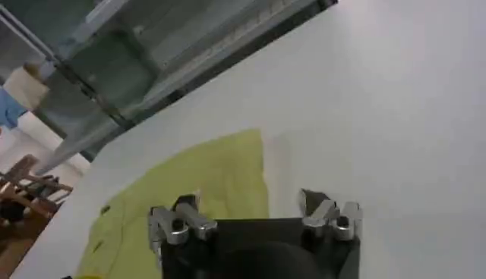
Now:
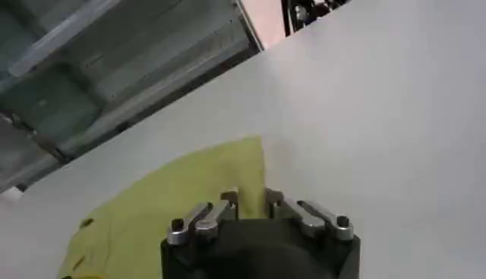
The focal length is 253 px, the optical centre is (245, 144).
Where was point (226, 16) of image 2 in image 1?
out of view
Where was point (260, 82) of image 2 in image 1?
[378, 16]
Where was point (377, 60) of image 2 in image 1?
out of view
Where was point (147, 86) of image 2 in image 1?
[202, 50]
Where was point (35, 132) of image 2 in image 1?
[99, 97]
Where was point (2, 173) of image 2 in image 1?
[68, 139]
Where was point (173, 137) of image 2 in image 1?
[267, 87]
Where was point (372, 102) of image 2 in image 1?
out of view
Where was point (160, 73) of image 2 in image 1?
[214, 37]
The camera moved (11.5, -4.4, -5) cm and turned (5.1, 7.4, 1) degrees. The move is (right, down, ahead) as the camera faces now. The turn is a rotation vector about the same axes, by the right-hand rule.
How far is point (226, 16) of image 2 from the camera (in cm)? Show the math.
In image 1: out of view, so can't triangulate
Estimated depth ≈ 123.8 cm
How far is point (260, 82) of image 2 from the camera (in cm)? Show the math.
In image 1: (378, 16)
Lens distortion: small
Without the rotation = (378, 16) rotated by (-5.1, -7.4, -1) degrees = (333, 47)
Parallax in x = 333 - 260 = 73 px
Pixels from centre = 333 - 245 = 88 px
Depth = (focal length · move right - pixels from centre · move ahead) / parallax = (253 · 11.5 - 88 · (-5)) / 73 = (2909.5 - (-440)) / 73 = 3349.5 / 73 = 45.9 cm
